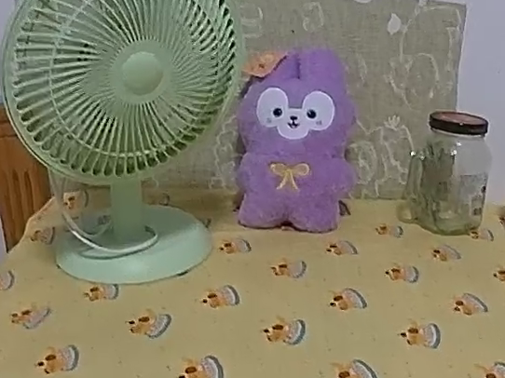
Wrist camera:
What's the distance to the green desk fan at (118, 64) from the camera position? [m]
Around 0.416 meters
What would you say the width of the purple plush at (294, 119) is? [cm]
Around 12.2 centimeters
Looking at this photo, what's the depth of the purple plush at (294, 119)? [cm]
Around 64.5 centimeters
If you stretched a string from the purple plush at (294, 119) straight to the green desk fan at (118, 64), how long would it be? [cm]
Around 26.7 centimeters
